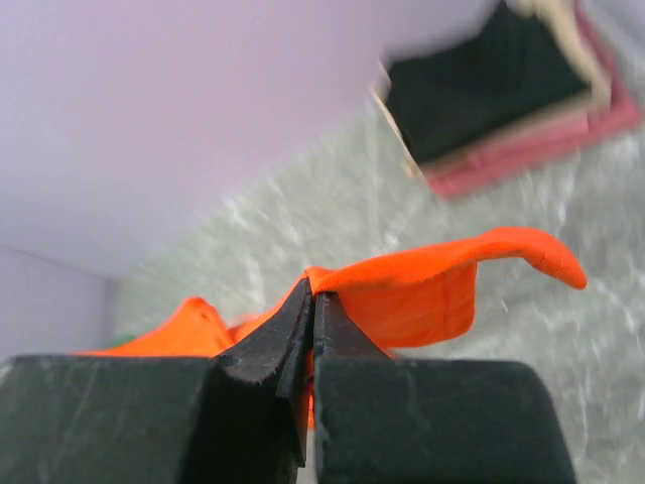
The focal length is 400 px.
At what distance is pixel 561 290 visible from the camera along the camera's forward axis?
0.439 metres

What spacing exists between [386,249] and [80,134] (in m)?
0.534

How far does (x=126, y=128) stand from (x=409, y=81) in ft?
1.524

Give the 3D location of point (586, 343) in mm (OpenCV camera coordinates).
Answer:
(266, 108, 409)

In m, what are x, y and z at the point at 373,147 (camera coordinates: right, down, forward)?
(0.073, -0.158, 0.678)

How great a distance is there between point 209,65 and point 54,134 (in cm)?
28.6

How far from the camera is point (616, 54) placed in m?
0.502

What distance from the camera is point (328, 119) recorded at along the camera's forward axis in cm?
72.4

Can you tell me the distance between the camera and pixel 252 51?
1.919 feet

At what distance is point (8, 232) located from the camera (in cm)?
81.8

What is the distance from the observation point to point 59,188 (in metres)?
0.740

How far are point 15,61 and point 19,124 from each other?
11.8 cm

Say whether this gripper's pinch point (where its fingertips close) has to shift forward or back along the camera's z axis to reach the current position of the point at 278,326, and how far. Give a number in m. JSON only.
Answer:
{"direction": "back", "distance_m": 0.053}

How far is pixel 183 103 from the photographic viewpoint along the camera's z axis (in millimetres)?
636

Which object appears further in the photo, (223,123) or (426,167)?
(223,123)

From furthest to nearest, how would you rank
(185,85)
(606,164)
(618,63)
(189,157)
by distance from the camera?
(189,157), (185,85), (618,63), (606,164)

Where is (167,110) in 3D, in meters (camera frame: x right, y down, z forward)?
(-0.265, -0.211, 0.641)

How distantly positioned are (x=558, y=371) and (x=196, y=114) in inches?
24.84

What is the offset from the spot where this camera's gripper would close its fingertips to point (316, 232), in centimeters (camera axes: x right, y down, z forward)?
(-1.8, -3.1, 53.2)

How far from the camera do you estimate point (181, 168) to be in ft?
2.487

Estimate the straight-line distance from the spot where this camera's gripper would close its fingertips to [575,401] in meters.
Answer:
0.383

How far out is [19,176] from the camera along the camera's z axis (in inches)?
27.49

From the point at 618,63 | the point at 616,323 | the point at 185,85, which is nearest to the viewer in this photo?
the point at 616,323

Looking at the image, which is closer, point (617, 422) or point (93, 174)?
point (617, 422)

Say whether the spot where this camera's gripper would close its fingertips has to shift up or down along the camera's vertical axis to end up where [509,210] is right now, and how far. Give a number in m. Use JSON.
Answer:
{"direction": "up", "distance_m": 0.057}

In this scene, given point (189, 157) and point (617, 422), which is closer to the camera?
point (617, 422)

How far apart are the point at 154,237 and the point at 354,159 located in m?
0.526
